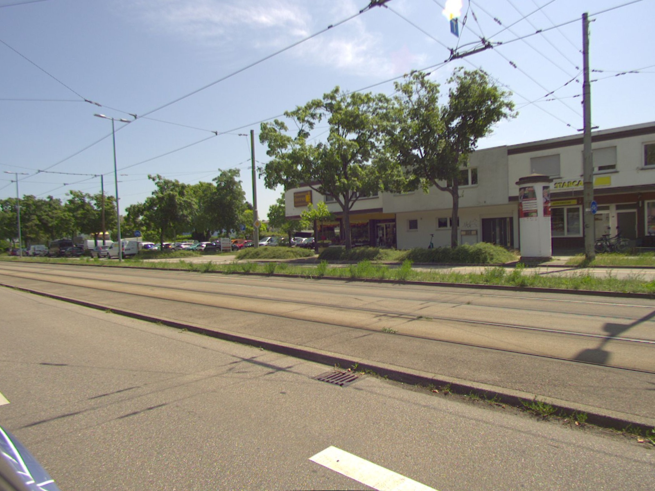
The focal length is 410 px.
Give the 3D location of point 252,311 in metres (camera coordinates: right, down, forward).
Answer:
(-1.61, 1.38, 8.88)

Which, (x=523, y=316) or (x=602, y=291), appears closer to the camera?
(x=523, y=316)

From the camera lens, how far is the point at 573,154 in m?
24.2

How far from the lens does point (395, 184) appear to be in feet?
97.5

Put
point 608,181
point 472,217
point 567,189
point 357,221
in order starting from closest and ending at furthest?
point 608,181 < point 567,189 < point 472,217 < point 357,221

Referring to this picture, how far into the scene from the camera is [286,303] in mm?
9758

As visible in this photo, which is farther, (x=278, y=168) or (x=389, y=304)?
(x=278, y=168)

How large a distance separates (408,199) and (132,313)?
83.5ft

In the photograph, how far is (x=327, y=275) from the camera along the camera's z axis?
1454 cm

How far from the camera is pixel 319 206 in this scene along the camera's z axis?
35100 millimetres

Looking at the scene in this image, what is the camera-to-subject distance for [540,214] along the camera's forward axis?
19284mm

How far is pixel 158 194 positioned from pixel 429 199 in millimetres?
31609

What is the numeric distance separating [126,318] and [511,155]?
25180 mm

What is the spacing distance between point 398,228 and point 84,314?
2781cm

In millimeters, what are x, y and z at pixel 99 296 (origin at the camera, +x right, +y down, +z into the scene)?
(-6872, 1505, 12475)

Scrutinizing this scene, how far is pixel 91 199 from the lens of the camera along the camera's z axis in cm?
5907

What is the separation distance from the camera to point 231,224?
158ft

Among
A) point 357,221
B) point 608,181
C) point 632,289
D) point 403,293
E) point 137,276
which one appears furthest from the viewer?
point 357,221

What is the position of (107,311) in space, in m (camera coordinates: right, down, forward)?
(-5.25, 1.53, 9.89)

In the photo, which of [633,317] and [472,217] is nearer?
[633,317]

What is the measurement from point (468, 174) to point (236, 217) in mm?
28645

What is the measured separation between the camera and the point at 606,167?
27.4m

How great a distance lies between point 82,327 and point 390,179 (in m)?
25.0
